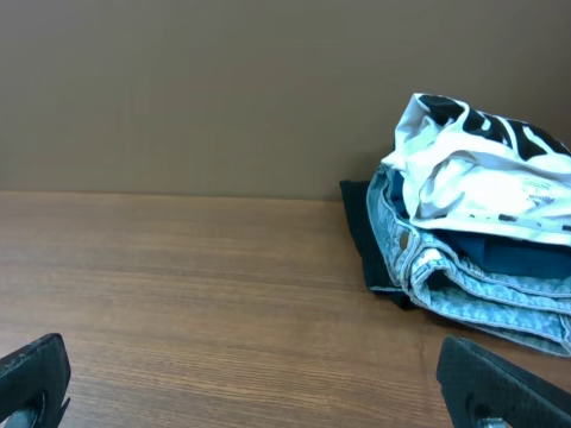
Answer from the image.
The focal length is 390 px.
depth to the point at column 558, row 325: 33.2 cm
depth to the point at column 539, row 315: 33.8 cm
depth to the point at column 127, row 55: 55.6 cm
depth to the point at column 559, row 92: 52.1 cm
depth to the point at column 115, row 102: 59.2 cm
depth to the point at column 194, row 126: 59.7 cm
